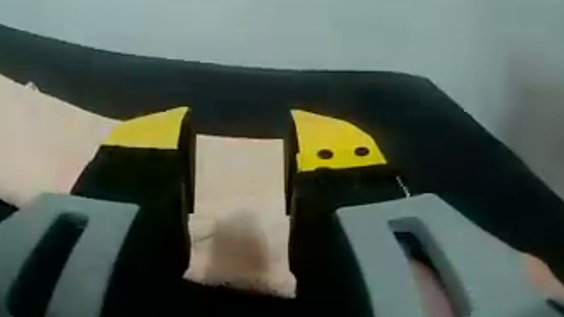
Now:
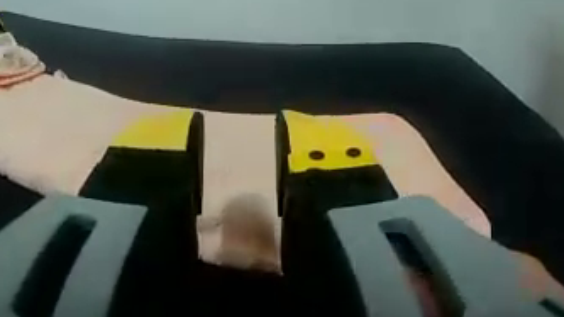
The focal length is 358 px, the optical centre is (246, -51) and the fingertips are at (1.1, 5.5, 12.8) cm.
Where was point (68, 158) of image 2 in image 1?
[43, 174]
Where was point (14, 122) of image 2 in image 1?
out of view
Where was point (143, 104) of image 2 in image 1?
[115, 123]
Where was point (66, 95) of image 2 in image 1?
[39, 108]
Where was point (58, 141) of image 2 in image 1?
[32, 155]
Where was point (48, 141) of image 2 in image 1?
[22, 155]
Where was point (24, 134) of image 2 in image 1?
out of view
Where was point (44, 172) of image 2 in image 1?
[20, 187]
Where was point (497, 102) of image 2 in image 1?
[469, 133]
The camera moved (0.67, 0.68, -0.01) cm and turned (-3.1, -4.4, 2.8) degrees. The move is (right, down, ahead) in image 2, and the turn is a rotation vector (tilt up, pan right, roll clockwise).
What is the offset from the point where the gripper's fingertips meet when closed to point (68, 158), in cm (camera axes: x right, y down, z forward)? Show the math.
Match in image 1: (43, 174)
Lens distortion: too large to triangulate
Estimated depth: about 17.5 cm
Right of the camera: about -11.1 cm
Down from the camera: about 13.1 cm
Offset = (right, down, depth) - fingertips = (-11.1, 13.1, 17.5) - (1.1, 5.5, 12.8) = (-12.2, 7.6, 4.7) cm
Would the fingertips close on that exact spot? no
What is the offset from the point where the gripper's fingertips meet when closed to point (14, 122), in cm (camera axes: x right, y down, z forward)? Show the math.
Match in image 1: out of view, so can't triangulate
Estimated depth: about 21.0 cm
Right of the camera: about -18.0 cm
Down from the camera: about 13.5 cm
Offset = (right, down, depth) - fingertips = (-18.0, 13.5, 21.0) - (1.1, 5.5, 12.8) = (-19.1, 8.0, 8.2) cm
Would the fingertips close on that exact spot? no
